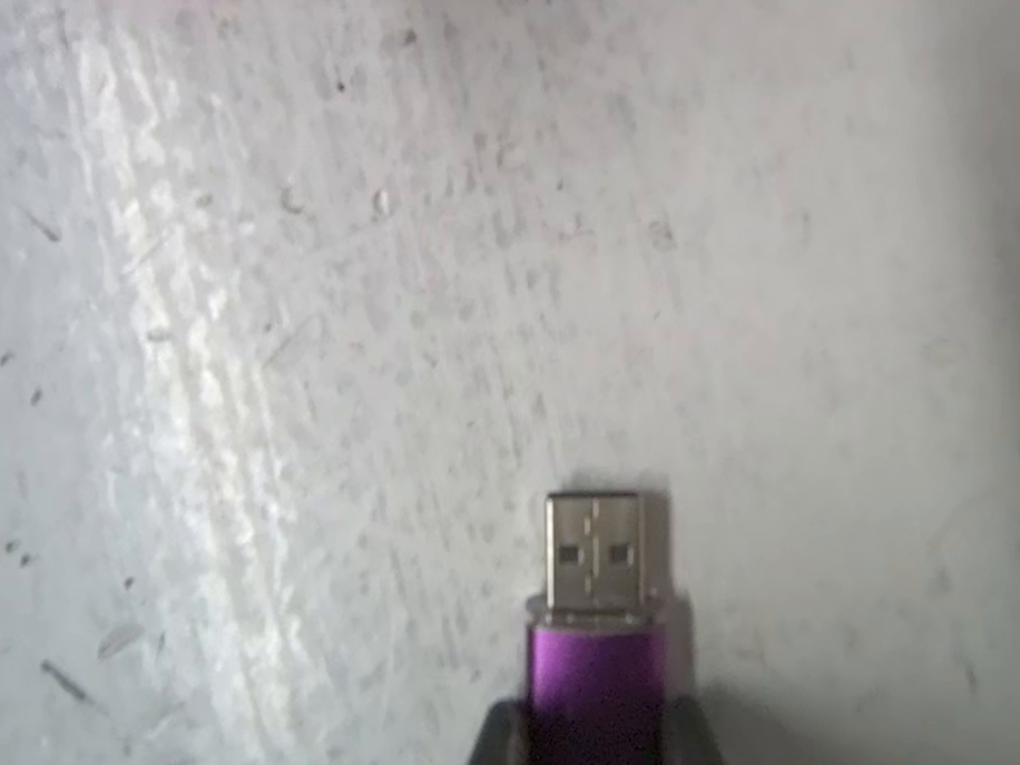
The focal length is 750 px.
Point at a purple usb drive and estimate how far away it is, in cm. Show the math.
Location: (595, 614)
Edges: (530, 705), (663, 705)
Size in pixels = 663 − 530 = 133 px
True size ≈ 1.6 cm
Distance from the camera = focal length × true size ÷ size in pixels = 750 × 1.6 ÷ 133 = 9.0 cm
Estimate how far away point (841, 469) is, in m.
0.10
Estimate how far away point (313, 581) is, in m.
0.10
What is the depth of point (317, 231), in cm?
9.8
